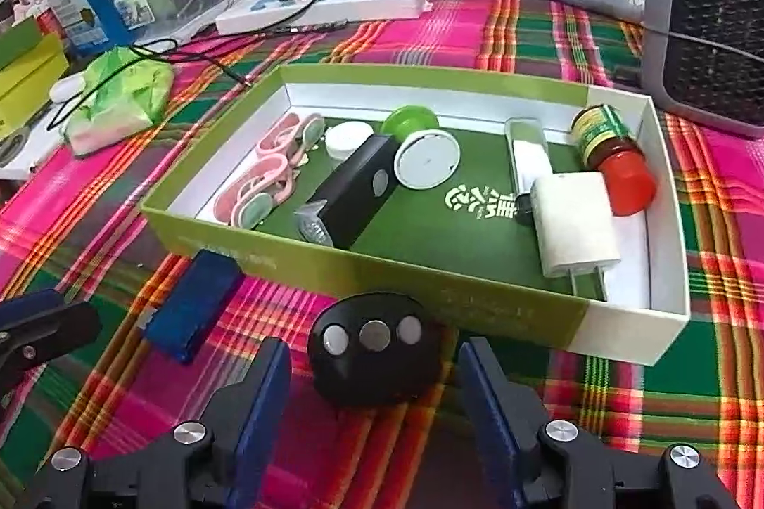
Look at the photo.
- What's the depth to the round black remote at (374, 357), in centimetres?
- about 14.0 cm
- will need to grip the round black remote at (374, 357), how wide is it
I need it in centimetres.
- about 4.7 cm
